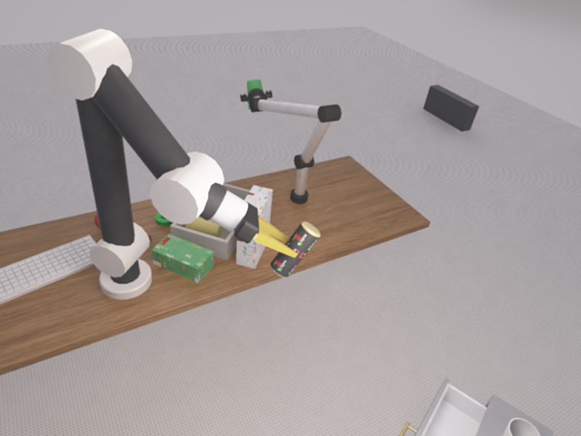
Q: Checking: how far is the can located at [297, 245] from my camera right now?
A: 0.97 metres
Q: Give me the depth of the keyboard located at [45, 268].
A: 1.27 metres
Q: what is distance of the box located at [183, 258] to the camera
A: 1.30 metres
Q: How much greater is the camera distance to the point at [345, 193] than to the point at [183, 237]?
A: 0.37 metres
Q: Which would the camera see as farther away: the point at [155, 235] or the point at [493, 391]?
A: The point at [493, 391]
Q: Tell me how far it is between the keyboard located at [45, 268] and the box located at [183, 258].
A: 0.40 metres
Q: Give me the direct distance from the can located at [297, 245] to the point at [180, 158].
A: 0.32 metres
